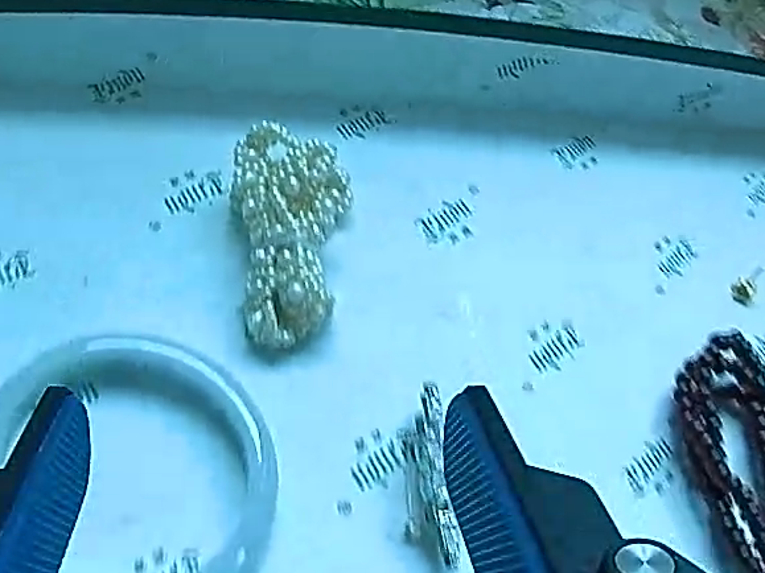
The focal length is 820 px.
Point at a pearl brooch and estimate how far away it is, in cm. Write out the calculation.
Location: (286, 184)
Edges: (291, 134), (291, 349)
Size in the image = 349 - 134 = 215 px
Actual size ≈ 5.6 cm
Depth = focal length × actual size / size in the image = 820 × 5.6 / 215 = 21.4 cm
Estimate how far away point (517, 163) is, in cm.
25.1
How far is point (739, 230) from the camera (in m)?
0.244
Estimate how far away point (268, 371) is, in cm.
19.9
